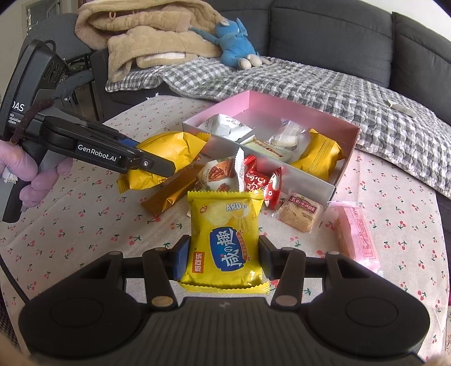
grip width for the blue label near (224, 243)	1.8 centimetres.
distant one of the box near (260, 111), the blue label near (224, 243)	The box.
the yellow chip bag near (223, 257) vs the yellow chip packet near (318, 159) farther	The yellow chip packet.
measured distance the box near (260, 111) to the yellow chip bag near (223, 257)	38.6 centimetres.
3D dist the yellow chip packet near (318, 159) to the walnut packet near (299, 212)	8.5 centimetres.
